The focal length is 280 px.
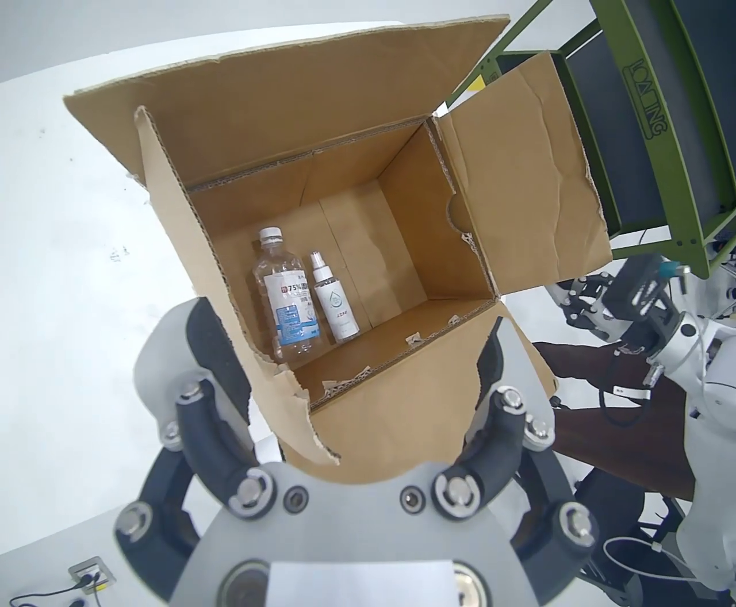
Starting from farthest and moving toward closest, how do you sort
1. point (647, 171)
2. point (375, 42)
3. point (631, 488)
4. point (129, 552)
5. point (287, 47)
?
point (631, 488) > point (647, 171) > point (375, 42) > point (287, 47) > point (129, 552)

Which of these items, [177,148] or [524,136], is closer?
[177,148]

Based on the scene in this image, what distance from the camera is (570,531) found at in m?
0.06

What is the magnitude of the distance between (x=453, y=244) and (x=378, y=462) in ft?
0.93

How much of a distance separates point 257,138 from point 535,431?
0.26 metres

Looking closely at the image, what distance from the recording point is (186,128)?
0.17 meters

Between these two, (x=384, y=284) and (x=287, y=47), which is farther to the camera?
(x=384, y=284)

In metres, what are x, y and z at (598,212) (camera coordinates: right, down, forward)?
(0.241, -0.093, 0.261)

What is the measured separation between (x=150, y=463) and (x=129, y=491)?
0.05 meters

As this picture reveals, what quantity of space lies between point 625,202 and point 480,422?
126.0 cm

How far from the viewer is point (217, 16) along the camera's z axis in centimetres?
95.3

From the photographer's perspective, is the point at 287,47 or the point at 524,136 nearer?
the point at 287,47

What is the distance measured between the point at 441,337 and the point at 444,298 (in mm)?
150

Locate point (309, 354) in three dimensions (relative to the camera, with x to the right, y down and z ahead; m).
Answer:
(-0.071, 0.071, 0.406)

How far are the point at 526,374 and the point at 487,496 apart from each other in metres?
0.05

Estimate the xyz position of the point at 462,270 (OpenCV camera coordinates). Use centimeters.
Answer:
(14.6, -5.0, 38.1)

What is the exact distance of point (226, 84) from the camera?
0.15 metres

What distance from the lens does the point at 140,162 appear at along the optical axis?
0.18 meters

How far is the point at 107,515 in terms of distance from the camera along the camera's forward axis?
0.34 metres

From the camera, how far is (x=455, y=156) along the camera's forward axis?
1.051 feet

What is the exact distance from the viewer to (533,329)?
1.39 m

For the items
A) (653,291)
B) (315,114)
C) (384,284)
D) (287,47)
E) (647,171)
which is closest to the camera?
(287,47)

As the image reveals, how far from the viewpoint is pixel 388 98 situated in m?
0.25
